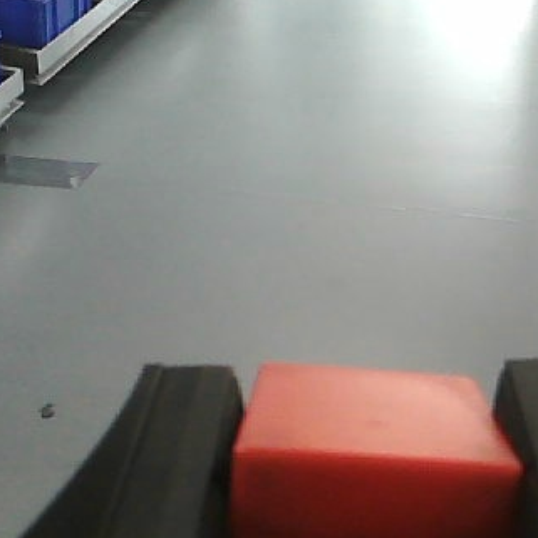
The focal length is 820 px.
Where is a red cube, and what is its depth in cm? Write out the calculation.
Location: (374, 478)
Endpoints: (232, 492), (517, 492)
Size in pixels = 517 - 232 = 285 px
True size ≈ 3.3 cm
Distance = focal length × true size / size in pixels = 820 × 3.3 / 285 = 9.5 cm
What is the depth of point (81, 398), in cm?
150.8
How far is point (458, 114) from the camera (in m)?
2.40
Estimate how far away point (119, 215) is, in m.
2.02
